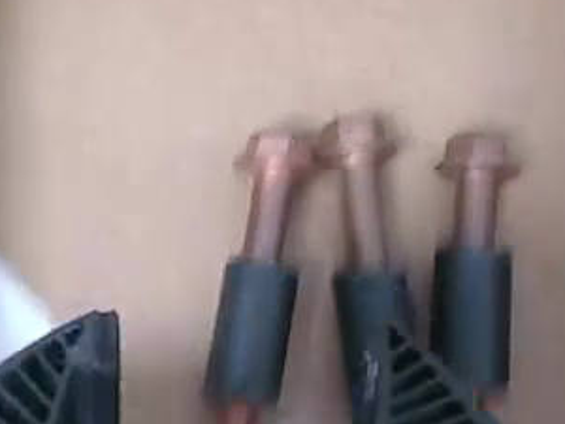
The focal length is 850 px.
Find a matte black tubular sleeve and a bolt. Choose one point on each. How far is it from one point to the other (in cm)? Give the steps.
Matte black tubular sleeve: pixel (253, 323), depth ≈ 20.0 cm
Bolt: pixel (479, 163), depth ≈ 20.6 cm
Difference across the image ≈ 6.7 cm
Depth difference = 20.6 - 20.0 = 0.6 cm
Total distance = √(difference across the image² + depth difference²) = √(6.7² + 0.6²) = 6.7 cm
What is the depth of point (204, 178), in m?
0.222
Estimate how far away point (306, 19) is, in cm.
23.2
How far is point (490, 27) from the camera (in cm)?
23.2
